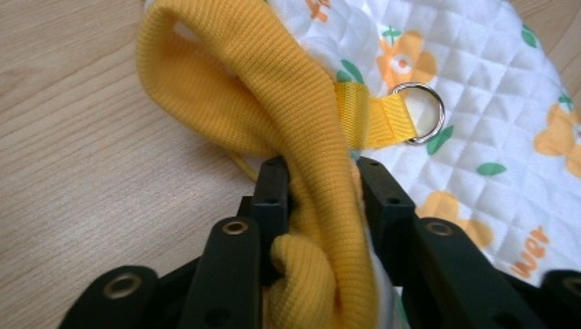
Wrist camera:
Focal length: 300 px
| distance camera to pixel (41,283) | 9 centimeters |
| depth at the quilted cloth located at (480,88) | 11 centimeters |
